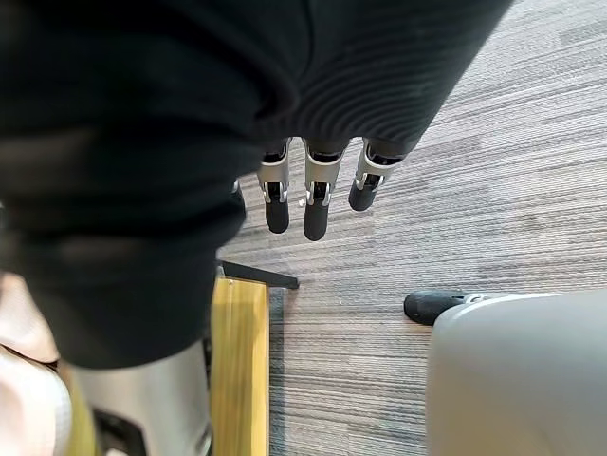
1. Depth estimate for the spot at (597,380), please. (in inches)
3.8 in.
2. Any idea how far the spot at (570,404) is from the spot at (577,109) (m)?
0.619 m.
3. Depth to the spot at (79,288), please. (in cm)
4.6 cm.
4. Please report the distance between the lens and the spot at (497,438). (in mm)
112 mm.
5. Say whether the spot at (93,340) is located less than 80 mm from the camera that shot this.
Yes.
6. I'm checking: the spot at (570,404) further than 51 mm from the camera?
Yes.
